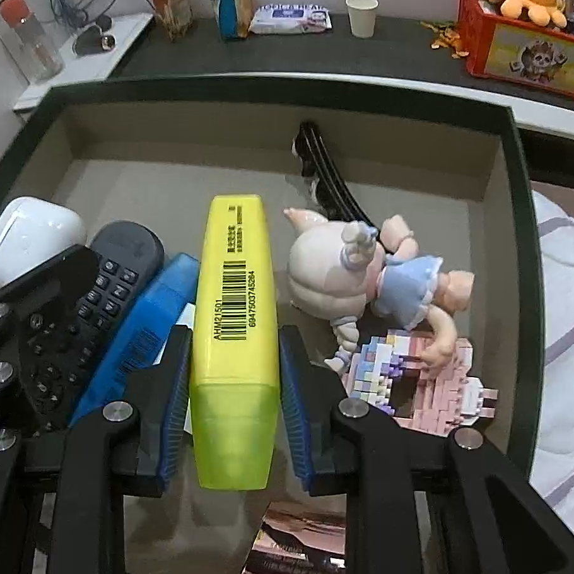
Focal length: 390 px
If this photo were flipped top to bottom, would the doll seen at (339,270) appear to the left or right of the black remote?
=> right
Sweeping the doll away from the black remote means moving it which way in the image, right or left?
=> right
